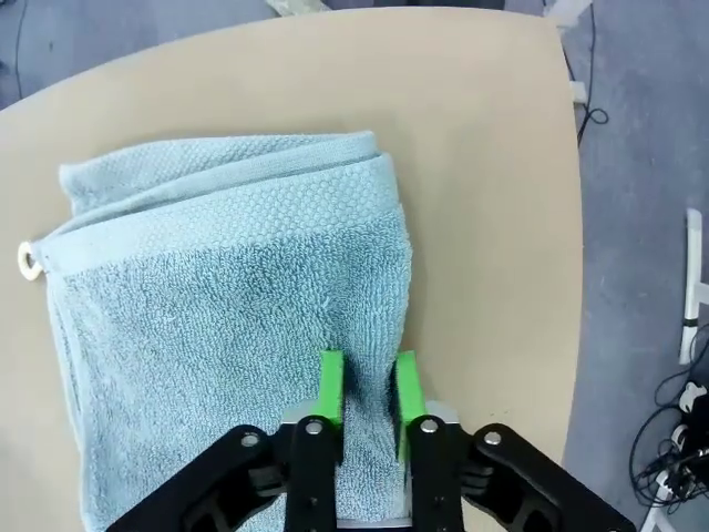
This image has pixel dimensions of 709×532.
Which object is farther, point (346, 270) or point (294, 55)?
point (294, 55)

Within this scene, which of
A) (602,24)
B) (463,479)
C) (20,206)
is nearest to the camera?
(463,479)

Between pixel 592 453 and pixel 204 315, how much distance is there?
139.0 cm

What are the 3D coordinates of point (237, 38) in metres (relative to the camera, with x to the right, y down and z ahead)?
(-0.054, -0.108, 0.155)

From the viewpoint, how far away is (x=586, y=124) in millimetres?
951

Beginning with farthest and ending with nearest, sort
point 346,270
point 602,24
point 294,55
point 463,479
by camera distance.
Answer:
point 602,24 > point 294,55 > point 346,270 > point 463,479

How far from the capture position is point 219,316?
14.5 cm

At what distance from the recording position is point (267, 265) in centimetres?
13.7

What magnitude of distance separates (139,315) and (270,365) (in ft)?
0.20

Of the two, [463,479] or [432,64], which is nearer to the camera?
[463,479]

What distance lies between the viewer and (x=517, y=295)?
159 mm

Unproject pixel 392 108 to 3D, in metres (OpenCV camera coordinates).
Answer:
(0.015, -0.068, 0.154)

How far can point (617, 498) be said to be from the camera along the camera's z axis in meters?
1.10

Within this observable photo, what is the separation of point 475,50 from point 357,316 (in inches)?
4.79

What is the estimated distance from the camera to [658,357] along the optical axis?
3.337ft

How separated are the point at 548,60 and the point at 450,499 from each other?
17.2 cm

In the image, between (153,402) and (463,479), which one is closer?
(463,479)

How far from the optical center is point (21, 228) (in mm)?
177

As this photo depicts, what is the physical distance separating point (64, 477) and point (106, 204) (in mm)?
201

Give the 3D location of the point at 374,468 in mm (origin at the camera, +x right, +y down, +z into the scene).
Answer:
(7, 74, 142)

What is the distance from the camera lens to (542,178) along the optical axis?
0.15 meters

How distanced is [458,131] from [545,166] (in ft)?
0.13

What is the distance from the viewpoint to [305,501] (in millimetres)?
76
